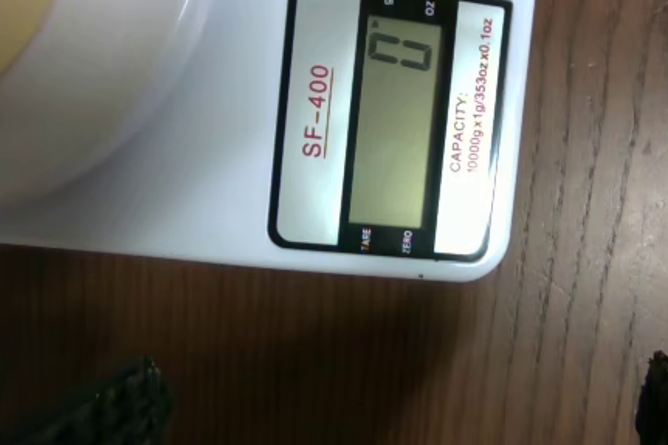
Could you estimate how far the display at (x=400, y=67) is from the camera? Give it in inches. 5.0 in
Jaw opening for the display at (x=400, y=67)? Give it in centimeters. 1.9 cm
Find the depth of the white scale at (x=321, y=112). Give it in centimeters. 12.4 cm
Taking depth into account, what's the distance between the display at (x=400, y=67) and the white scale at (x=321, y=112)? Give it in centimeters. 2.3 cm
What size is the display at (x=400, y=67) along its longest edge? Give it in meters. 0.052 m
